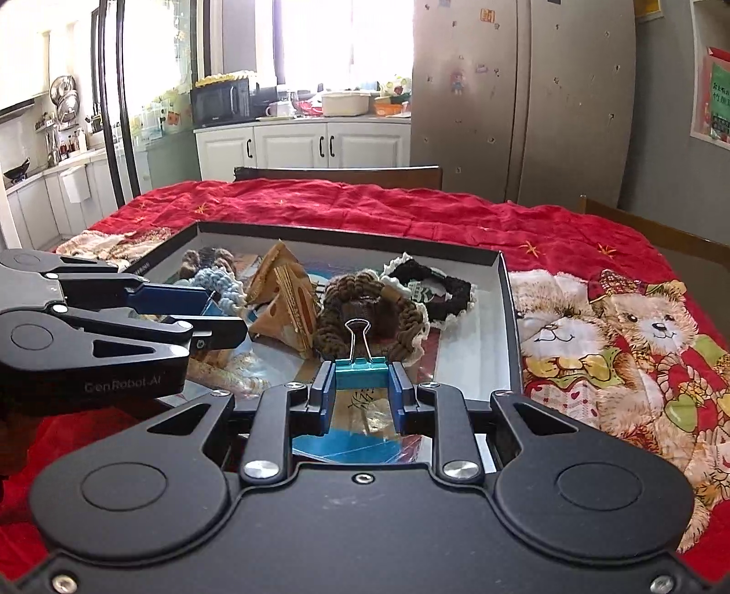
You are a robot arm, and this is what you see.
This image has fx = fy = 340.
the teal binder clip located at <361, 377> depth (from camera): 5.4 inches
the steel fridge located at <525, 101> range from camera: 40.1 inches
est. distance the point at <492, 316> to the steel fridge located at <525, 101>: 46.0 inches
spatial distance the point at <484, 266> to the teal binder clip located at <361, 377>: 7.4 inches
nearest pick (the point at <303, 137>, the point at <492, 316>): the point at <492, 316>
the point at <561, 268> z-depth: 12.4 inches
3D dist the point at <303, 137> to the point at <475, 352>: 67.7 inches
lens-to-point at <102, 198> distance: 79.0 inches
